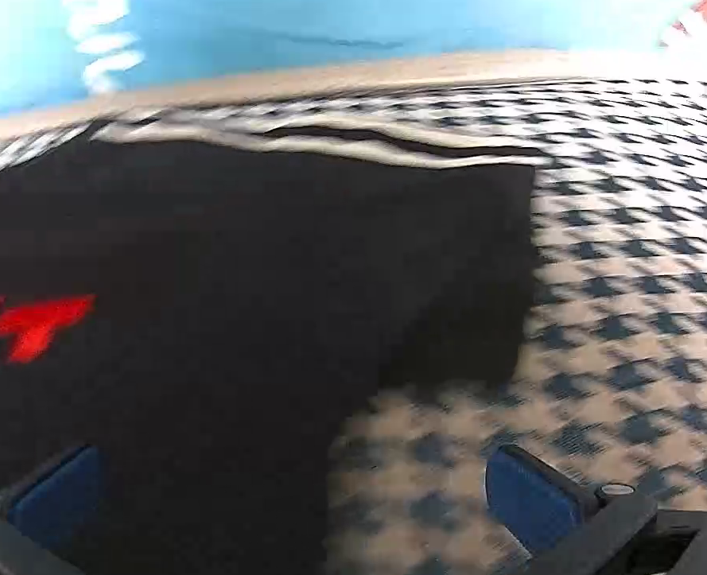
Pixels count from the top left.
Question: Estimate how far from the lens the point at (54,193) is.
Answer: 283 mm

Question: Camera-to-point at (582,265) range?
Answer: 234 mm

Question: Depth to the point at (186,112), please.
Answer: 332 mm

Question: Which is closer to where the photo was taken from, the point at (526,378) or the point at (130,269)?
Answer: The point at (526,378)

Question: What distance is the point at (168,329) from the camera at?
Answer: 219 mm

